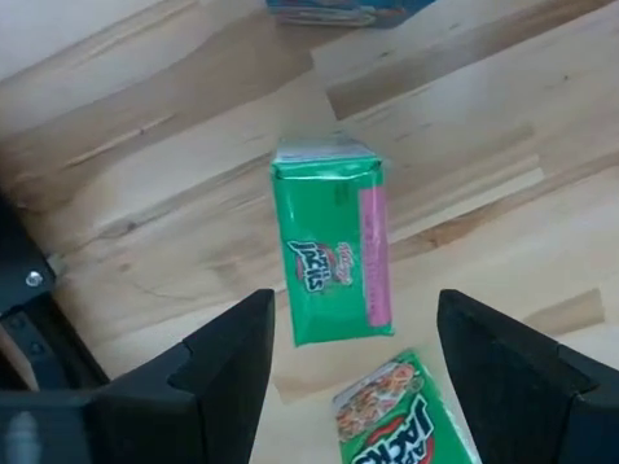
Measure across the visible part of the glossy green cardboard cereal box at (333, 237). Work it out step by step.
Real span ~ 3.7 cm
Opposite edges: (281, 243), (385, 232)
Span in pixels = sqrt((385 - 281)**2 + (243 - 232)**2) = 105 px
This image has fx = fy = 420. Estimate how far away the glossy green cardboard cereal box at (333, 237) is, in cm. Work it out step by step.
Distance = focal length * real span / span in pixels = 420 * 3.7 / 105 = 14.8 cm
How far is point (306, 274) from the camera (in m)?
0.153
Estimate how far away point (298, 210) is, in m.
0.145
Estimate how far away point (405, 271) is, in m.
0.292
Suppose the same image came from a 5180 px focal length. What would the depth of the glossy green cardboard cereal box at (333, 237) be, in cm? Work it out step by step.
Distance = focal length * real span / span in pixels = 5180 * 3.7 / 105 = 182.5 cm
